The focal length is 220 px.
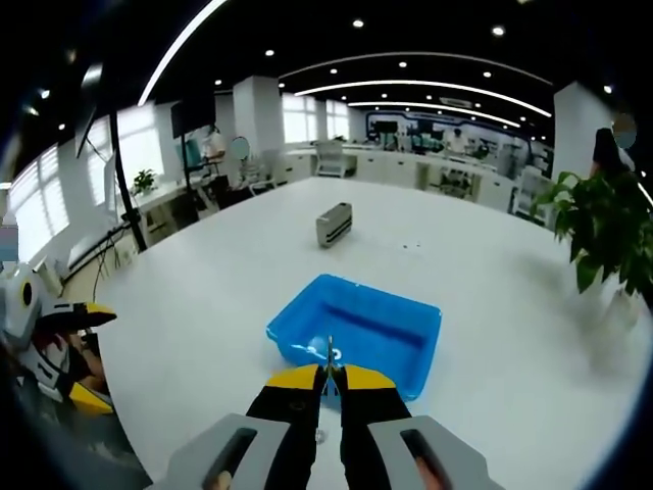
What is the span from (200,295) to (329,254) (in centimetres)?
26.5

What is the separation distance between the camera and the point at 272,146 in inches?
153.75

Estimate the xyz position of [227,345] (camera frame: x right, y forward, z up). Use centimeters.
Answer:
(-13.9, 25.4, -11.4)

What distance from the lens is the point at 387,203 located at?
0.706 m

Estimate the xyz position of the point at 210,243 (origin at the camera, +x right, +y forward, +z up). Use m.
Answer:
(-0.316, 0.513, 0.047)

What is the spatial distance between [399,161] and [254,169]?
165.1 cm

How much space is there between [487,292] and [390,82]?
497.9 centimetres

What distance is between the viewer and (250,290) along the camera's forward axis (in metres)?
0.352

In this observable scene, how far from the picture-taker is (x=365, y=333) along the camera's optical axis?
10.56 inches

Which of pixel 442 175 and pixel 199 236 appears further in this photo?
pixel 442 175

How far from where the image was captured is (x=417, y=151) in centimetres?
452.9

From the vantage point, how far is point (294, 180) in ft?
10.924

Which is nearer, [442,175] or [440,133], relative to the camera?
[442,175]

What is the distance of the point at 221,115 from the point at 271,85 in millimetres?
1256

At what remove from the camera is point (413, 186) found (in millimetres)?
2332

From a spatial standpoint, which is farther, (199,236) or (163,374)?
(199,236)

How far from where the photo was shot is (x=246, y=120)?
10.306 ft

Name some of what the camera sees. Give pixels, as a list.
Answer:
- tweezers (331, 351)
